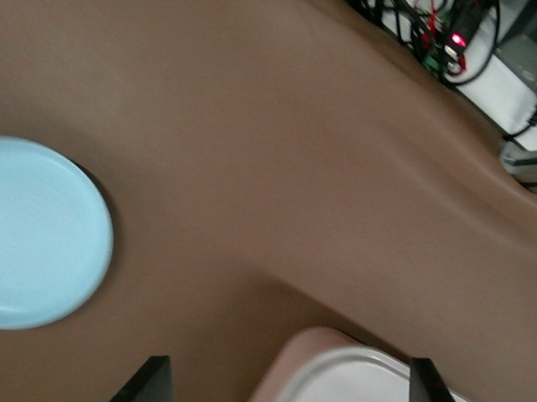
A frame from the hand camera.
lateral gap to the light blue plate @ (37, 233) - left 0.27m
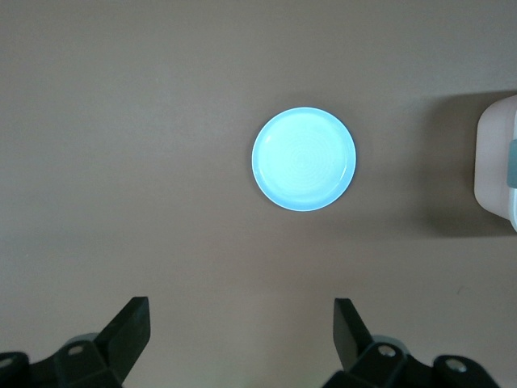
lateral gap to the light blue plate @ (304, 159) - right 0.09m
